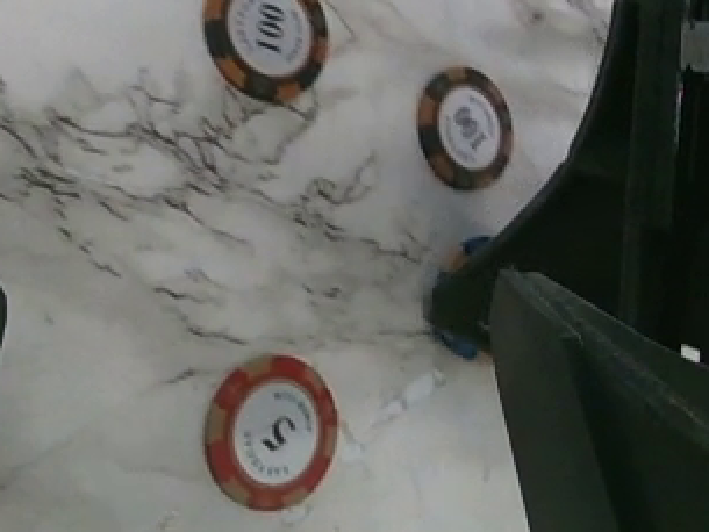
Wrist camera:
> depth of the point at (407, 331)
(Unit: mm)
about 275 mm
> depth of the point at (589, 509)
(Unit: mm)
about 110 mm
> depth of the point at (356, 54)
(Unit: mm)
about 268 mm
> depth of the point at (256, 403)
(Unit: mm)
about 240 mm
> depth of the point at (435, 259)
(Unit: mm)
about 283 mm
